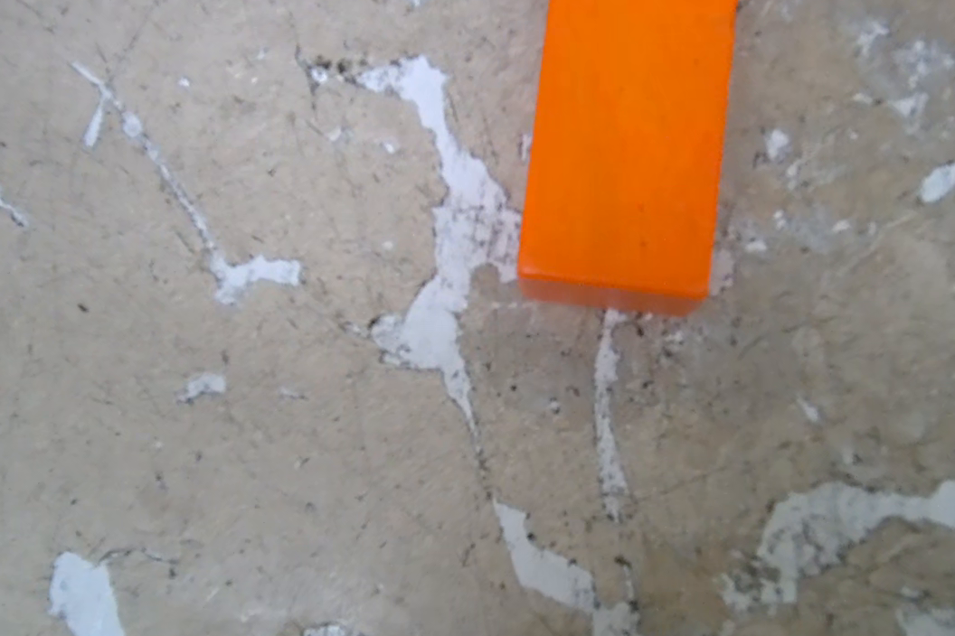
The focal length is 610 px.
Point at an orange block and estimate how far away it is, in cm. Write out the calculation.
Location: (616, 247)
Endpoints: (541, 74), (727, 93)
Size in pixels = sqrt((727 - 541)**2 + (93 - 74)**2) = 187 px
True size ~ 2.8 cm
Depth = focal length * true size / size in pixels = 610 * 2.8 / 187 = 9.1 cm
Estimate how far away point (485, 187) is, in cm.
10.7
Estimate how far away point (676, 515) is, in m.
0.101
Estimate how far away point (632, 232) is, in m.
0.090
